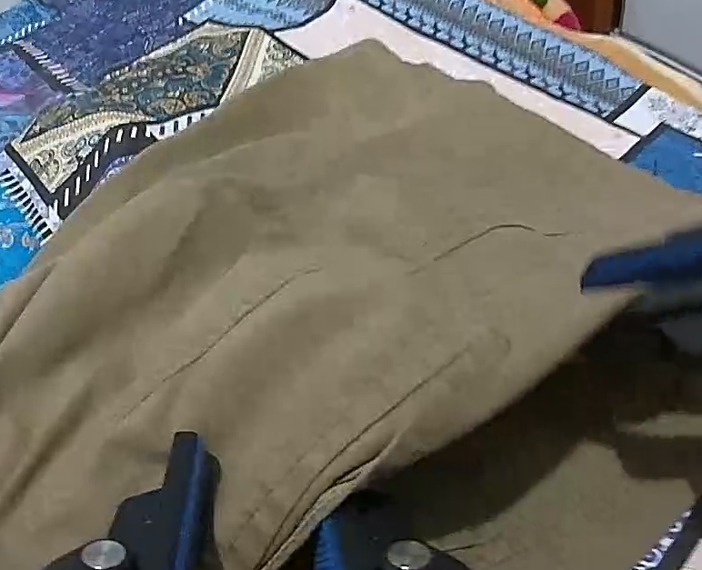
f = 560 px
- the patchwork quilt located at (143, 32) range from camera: 50.0 cm
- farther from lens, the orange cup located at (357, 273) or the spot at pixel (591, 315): No orange cup in this image
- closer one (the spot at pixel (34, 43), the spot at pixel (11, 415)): The spot at pixel (11, 415)
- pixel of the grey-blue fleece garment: Not in view
